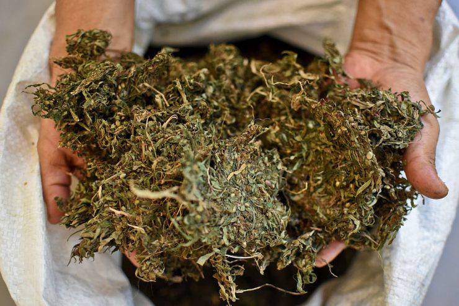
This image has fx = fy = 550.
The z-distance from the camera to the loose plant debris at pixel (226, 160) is 382 millimetres.
